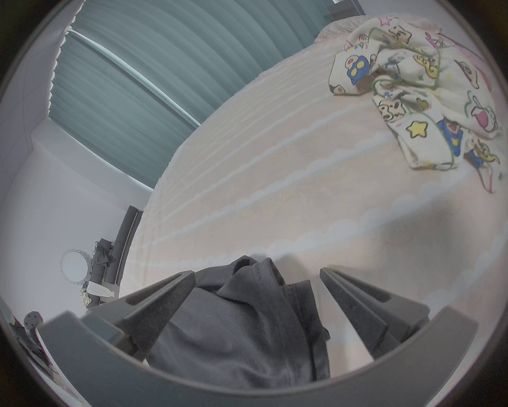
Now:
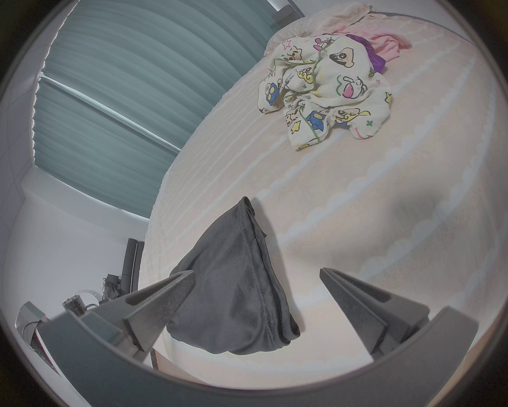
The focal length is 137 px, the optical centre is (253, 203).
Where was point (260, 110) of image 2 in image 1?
[331, 87]
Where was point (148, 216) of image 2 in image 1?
[153, 187]
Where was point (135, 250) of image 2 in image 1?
[134, 219]
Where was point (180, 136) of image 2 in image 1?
[203, 111]
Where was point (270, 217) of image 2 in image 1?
hidden
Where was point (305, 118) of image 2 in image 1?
[436, 124]
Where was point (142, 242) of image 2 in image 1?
[141, 213]
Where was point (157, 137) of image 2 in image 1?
[179, 107]
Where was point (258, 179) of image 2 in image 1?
[335, 195]
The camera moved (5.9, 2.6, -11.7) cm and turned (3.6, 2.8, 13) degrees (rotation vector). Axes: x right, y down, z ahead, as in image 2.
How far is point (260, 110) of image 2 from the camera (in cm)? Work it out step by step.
Same point in image 1: (331, 87)
Lens distortion: too large to triangulate
Depth by eye ≈ 29.9 cm
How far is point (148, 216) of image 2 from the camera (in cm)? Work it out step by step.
Same point in image 1: (153, 187)
Lens distortion: too large to triangulate
Depth by eye ≈ 213.7 cm
